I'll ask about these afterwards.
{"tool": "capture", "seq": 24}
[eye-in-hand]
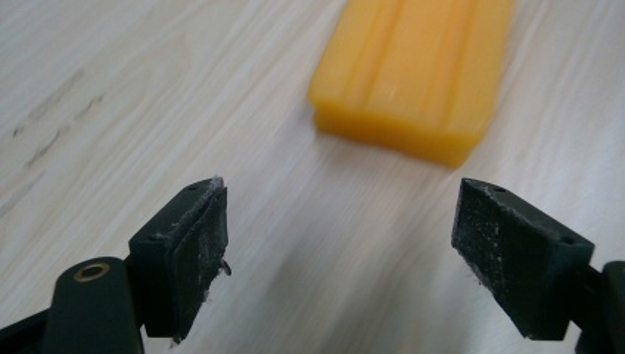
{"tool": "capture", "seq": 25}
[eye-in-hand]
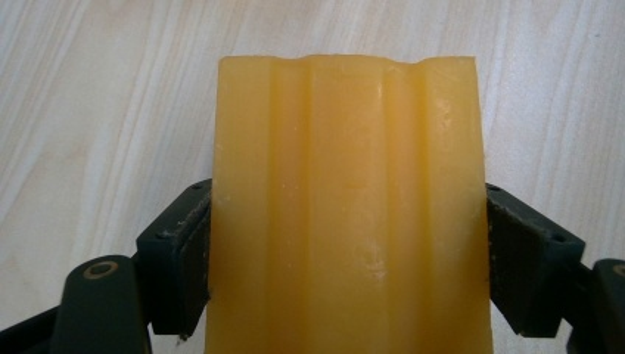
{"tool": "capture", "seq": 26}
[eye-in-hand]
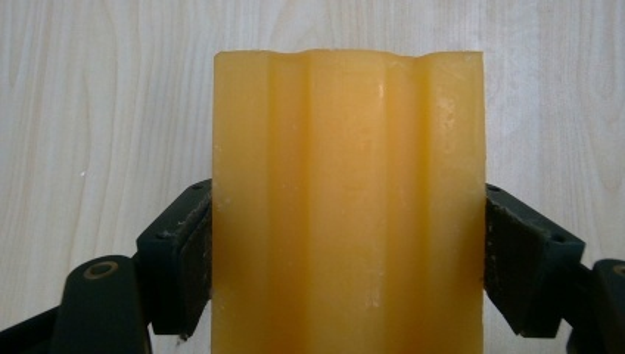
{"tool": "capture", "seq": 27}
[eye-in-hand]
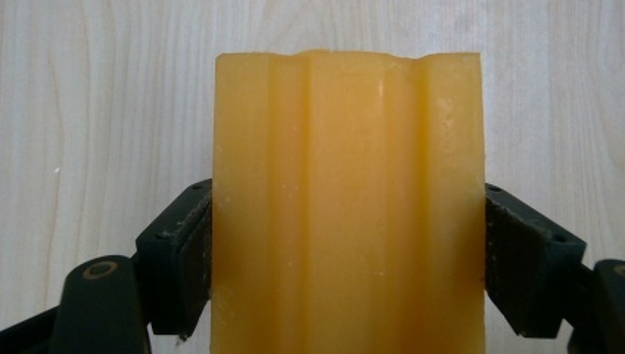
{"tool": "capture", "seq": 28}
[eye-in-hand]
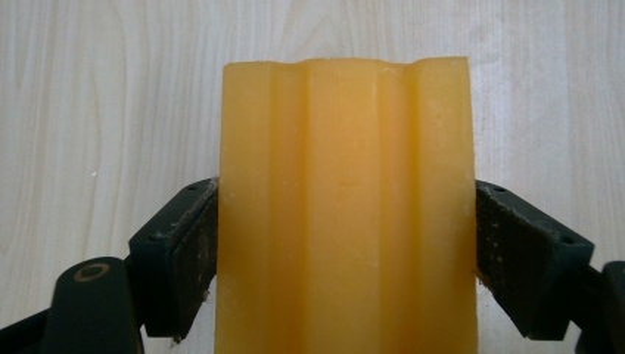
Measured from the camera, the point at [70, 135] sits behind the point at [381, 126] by 11.3 cm.
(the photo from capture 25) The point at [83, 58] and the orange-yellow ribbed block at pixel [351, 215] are 14.6 cm apart.
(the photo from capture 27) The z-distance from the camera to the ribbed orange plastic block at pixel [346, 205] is 7.5 cm.
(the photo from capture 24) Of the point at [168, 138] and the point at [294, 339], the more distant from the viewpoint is the point at [168, 138].
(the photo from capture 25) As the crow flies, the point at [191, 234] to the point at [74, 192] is 10.0 cm.
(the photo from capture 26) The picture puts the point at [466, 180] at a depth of 7.7 cm.
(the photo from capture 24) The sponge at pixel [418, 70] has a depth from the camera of 12.9 cm.
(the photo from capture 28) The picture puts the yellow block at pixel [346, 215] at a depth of 7.5 cm.
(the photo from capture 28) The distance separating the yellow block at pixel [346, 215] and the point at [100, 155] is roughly 17.5 cm.
